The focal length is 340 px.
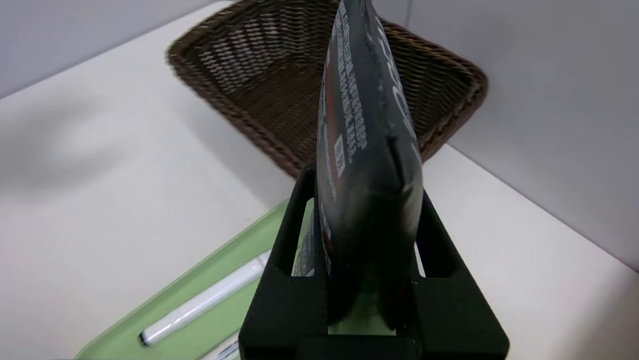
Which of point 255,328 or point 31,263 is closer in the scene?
point 255,328

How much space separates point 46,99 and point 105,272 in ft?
1.020

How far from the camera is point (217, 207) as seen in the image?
14.73 inches

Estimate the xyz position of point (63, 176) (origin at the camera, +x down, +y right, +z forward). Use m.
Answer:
(-0.004, -0.300, 0.402)

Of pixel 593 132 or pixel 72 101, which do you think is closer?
pixel 593 132

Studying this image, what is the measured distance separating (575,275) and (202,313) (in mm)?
344

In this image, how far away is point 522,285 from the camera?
1.029ft

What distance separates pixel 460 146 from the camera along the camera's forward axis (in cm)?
39.9

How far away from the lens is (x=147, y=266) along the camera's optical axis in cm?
33.3

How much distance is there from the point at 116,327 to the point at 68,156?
0.241 metres

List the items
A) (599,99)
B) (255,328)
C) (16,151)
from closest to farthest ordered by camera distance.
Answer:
1. (255,328)
2. (599,99)
3. (16,151)

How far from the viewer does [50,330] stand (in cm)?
29.8

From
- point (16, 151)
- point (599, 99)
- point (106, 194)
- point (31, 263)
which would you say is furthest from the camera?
point (16, 151)

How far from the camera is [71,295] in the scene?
1.039 ft

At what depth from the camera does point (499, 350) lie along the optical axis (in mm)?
68

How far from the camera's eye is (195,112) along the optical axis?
0.470m

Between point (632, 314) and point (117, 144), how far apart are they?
0.573 meters

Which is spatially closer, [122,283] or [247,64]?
[122,283]

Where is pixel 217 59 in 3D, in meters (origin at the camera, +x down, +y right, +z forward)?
(-0.147, -0.125, 0.425)

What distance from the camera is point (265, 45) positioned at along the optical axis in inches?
18.22

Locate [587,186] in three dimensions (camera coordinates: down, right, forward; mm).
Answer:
(6, 239, 301)

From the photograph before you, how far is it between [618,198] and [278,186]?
1.042ft

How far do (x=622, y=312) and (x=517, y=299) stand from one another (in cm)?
8.8
